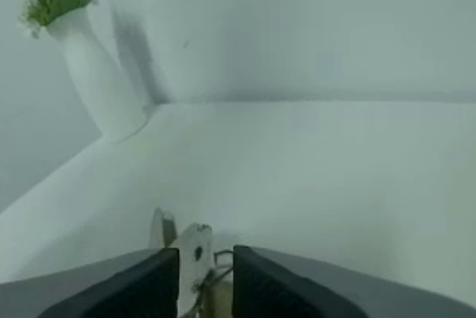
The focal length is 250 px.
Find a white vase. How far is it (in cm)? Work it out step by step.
Pixel: (105, 92)
Edges: (76, 87), (116, 64)
Size in the image = sqrt((116 - 76)**2 + (87 - 64)**2) = 46 px
Physical size ~ 7.7 cm
Distance = focal length * physical size / size in the image = 250 * 7.7 / 46 = 41.8 cm
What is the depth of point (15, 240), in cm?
27.4
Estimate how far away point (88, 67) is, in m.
0.374
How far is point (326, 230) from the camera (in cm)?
16.3
